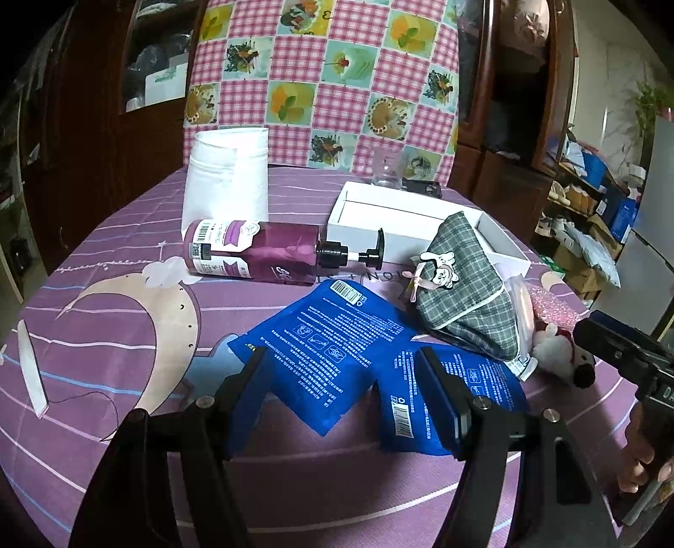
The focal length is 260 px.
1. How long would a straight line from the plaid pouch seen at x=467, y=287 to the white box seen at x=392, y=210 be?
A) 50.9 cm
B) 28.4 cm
B) 28.4 cm
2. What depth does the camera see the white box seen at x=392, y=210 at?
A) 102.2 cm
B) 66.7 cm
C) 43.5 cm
C) 43.5 cm
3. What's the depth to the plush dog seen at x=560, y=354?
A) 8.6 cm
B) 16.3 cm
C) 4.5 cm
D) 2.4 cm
B) 16.3 cm
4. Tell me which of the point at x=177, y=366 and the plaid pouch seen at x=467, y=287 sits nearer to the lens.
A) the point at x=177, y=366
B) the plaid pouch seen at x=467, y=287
A) the point at x=177, y=366
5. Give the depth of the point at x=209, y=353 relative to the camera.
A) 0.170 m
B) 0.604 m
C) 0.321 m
A) 0.170 m
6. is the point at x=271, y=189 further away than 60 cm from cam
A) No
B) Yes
A) No
